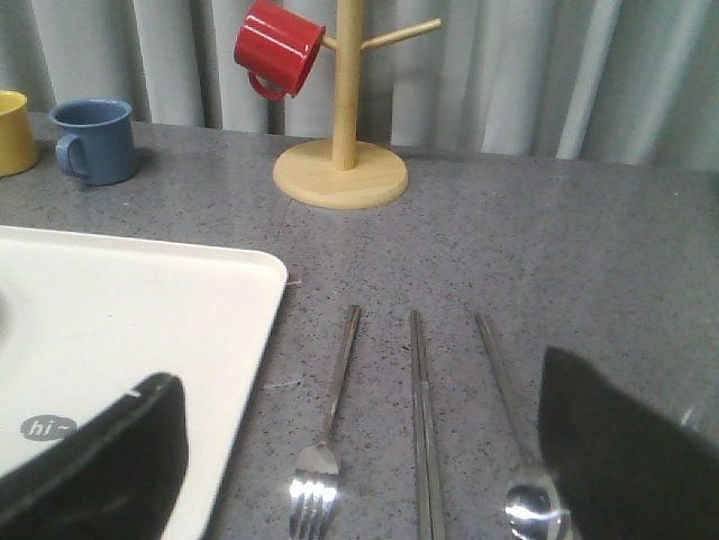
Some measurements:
The white plate at column 103, row 312: which way does the fork at column 312, row 489 have to move to get there, right or left? left
Going by the picture alone, is the white plate at column 103, row 312 up or down from the fork at column 312, row 489? One word. up
